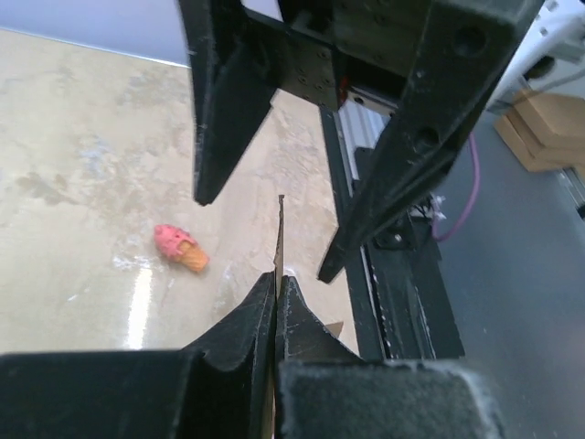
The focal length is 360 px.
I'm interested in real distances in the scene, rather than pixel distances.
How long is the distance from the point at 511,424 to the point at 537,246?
33.3cm

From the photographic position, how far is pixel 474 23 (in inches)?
3.43

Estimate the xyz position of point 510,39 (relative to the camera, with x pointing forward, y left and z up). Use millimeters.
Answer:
(86, -52, 45)

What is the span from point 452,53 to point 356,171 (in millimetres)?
512

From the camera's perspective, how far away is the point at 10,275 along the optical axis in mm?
364

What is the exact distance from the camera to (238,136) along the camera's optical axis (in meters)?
0.183

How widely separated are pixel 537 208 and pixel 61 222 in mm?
804

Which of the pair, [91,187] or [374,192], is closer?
[374,192]

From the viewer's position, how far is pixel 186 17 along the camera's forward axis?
0.139 metres

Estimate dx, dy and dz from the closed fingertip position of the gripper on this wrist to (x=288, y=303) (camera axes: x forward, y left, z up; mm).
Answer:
(-41, -5, 0)

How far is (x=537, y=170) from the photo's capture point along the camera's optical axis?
78.2 cm

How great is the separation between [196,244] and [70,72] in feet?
1.173

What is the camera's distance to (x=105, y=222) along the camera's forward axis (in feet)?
1.395

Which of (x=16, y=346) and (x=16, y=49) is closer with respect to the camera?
(x=16, y=346)

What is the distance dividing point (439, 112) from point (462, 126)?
0.090 ft

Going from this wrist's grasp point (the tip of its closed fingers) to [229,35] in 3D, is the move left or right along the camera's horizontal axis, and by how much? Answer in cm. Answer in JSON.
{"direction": "left", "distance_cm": 2.0}

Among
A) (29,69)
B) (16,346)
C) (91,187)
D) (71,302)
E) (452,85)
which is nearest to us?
(452,85)

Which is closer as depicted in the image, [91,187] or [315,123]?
[91,187]

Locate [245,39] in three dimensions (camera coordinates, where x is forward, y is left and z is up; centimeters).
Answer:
(15.3, 2.3, 7.9)

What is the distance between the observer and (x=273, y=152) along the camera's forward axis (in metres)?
0.573

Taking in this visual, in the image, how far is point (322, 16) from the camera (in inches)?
5.86

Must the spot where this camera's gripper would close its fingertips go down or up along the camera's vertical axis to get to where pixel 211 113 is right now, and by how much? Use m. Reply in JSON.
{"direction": "up", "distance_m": 0.073}

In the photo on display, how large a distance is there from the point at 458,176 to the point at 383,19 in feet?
2.058

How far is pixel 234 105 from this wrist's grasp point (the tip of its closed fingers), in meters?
0.085

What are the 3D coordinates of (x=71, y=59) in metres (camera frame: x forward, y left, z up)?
(0.547, 0.352, 0.252)

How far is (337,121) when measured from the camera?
26.19 inches

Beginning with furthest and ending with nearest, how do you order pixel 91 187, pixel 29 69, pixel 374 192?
pixel 29 69 > pixel 91 187 > pixel 374 192
